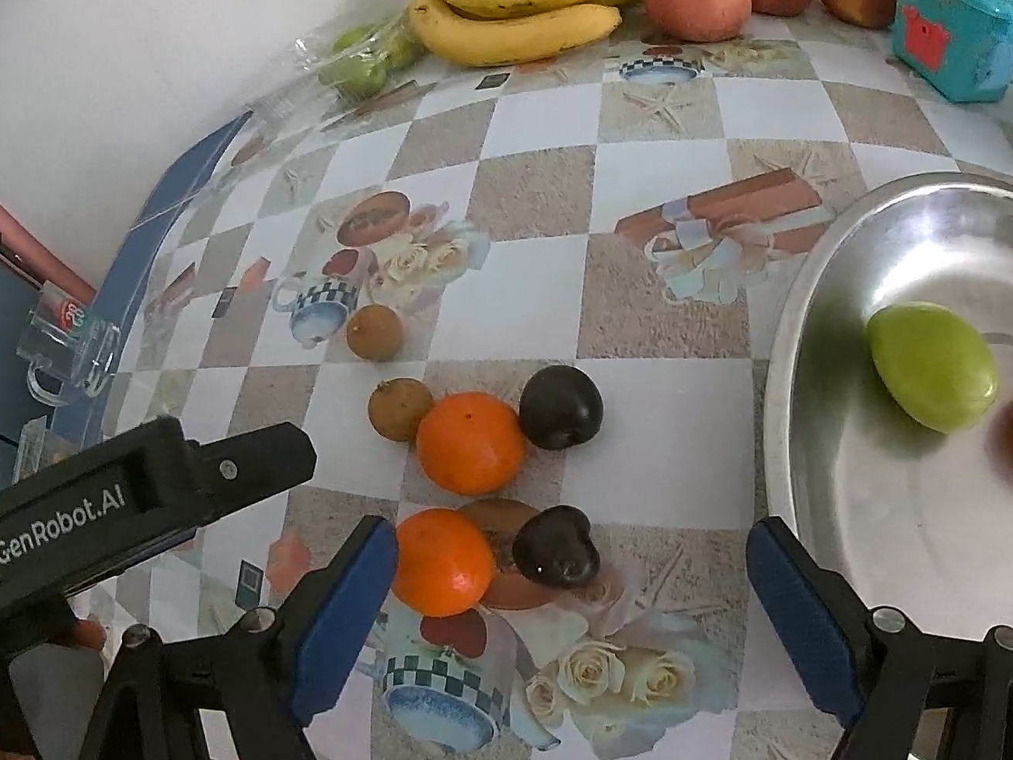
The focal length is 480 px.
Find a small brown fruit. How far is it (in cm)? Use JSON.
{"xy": [399, 402], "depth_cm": 17.1}
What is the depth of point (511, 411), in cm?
16.0
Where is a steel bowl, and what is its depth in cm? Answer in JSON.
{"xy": [952, 529], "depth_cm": 12.2}
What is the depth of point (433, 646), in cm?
15.2
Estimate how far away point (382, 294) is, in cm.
22.5
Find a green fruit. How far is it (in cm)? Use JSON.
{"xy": [930, 357], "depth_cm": 11.8}
